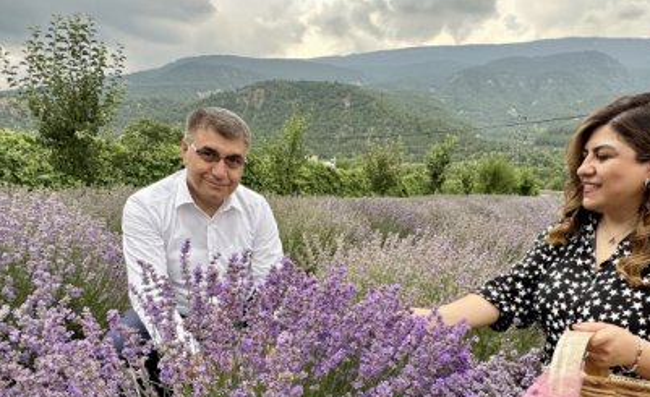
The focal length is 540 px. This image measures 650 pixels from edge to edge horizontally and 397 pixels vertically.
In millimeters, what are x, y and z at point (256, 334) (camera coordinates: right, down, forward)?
(-165, 337, 1343)

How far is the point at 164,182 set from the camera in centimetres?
272

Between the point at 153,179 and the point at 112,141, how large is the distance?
350 centimetres

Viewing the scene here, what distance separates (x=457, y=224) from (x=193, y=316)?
4.60 m

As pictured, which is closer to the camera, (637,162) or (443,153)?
(637,162)

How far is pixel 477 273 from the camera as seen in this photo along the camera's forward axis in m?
3.08

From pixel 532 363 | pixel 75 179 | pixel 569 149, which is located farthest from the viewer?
pixel 75 179

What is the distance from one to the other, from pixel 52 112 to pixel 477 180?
67.3ft

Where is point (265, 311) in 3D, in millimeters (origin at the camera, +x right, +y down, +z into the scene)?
(-158, 306, 1461)

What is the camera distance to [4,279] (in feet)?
8.24

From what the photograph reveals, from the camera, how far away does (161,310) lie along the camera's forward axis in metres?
1.57

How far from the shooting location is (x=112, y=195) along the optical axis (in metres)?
6.02

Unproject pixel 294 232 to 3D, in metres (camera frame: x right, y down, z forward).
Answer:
(-0.28, 0.33, 5.19)

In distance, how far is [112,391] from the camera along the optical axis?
127 centimetres

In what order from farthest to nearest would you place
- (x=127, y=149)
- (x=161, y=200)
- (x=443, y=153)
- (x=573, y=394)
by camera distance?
1. (x=443, y=153)
2. (x=127, y=149)
3. (x=161, y=200)
4. (x=573, y=394)

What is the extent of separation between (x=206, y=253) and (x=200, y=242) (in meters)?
0.07

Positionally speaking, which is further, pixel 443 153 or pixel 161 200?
pixel 443 153

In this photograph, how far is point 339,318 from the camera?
1461 mm

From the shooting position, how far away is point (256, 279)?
2727 mm

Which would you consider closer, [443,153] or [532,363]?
[532,363]

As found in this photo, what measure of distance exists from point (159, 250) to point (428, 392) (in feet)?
5.10

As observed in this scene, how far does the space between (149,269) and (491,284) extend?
1.33m

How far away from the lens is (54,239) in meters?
3.01
